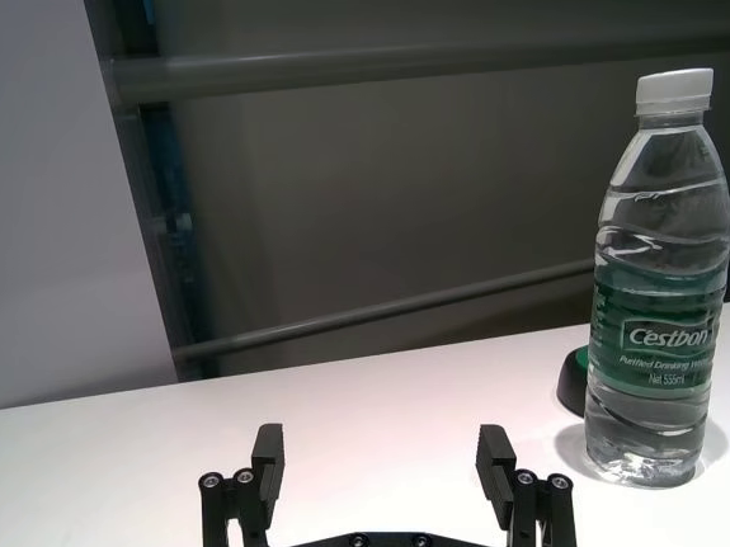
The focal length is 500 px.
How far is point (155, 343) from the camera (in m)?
0.499
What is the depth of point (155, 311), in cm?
49.0
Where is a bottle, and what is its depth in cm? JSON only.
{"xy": [658, 286], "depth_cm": 25.5}
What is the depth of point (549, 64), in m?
0.762
